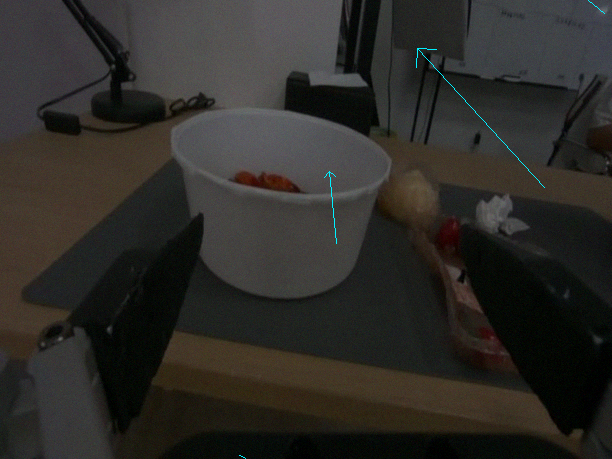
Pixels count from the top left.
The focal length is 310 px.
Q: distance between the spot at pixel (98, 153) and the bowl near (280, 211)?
39.5 centimetres.
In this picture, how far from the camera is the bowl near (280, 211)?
23.2 centimetres.
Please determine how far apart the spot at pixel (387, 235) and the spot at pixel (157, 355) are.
34.6 centimetres.
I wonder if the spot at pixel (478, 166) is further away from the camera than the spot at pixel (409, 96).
No.
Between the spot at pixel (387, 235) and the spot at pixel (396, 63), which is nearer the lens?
The spot at pixel (387, 235).
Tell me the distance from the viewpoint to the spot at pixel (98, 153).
47.3 centimetres.
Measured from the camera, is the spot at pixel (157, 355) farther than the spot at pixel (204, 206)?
No.
